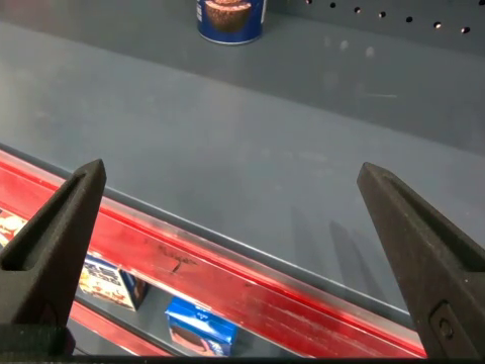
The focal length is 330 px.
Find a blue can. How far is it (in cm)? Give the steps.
Location: (230, 18)
Opposite edges: (198, 22), (262, 22)
Span in pixels = 262 - 198 = 64 px
Physical span: about 5.5 cm
Depth = focal length * physical span / span in pixels = 330 * 5.5 / 64 = 28.4 cm
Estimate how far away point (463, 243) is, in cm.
8.3
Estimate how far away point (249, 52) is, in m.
0.282
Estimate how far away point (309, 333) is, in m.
0.166
